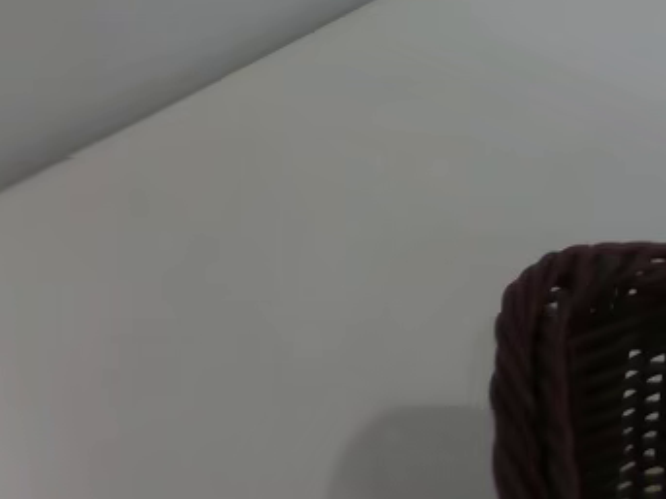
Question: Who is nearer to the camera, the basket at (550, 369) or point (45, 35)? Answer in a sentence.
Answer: The basket at (550, 369) is in front.

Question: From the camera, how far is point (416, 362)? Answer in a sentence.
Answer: I'd say 38.6 centimeters.

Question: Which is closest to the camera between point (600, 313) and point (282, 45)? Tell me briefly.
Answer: point (600, 313)

